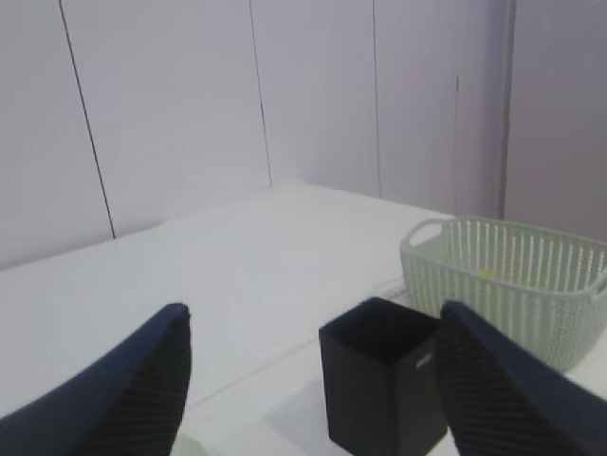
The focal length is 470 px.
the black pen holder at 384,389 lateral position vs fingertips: 5.5 cm right.
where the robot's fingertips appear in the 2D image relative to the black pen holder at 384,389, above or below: Above.
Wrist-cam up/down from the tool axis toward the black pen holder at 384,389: Down.
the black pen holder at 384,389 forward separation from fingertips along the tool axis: 16.9 cm.
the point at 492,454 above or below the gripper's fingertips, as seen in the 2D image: Below.
